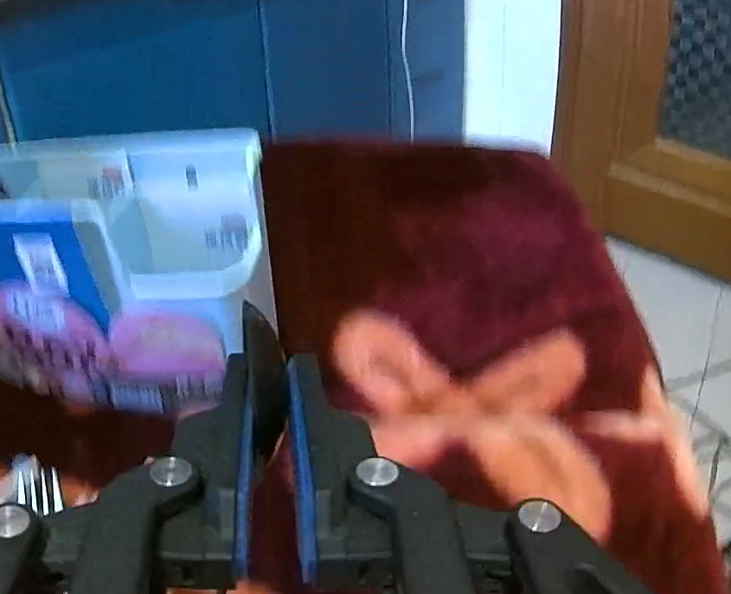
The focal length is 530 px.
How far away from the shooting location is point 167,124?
76.3cm

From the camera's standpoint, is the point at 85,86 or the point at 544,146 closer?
the point at 85,86

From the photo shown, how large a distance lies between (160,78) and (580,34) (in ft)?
3.402

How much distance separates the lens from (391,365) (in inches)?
11.25

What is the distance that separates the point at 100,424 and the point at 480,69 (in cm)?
147.0

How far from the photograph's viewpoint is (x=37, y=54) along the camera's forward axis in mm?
545

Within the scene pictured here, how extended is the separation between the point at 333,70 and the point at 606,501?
0.997 metres

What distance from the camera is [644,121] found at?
1182 millimetres

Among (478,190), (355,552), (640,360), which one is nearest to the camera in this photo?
(355,552)

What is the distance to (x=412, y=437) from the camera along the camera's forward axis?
0.230m

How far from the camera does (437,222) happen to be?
37.4 cm

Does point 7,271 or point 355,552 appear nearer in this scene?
point 355,552

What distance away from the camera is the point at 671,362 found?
106.1cm

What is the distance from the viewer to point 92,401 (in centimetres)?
24.0

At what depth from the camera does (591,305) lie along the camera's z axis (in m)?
0.297

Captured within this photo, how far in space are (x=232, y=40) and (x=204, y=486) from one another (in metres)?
0.865

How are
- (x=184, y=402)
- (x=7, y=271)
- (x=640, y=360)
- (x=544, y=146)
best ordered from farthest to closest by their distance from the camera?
(x=544, y=146) → (x=640, y=360) → (x=184, y=402) → (x=7, y=271)

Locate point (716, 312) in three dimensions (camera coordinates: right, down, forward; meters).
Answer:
(0.928, 0.069, 1.170)

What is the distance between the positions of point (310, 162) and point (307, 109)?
1.992 feet

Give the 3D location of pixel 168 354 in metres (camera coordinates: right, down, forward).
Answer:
(-0.085, 0.026, 0.219)

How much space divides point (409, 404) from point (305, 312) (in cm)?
8.0

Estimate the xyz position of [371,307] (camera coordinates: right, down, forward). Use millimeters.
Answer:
(4, 6, 305)

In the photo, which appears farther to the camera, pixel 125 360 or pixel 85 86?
pixel 85 86
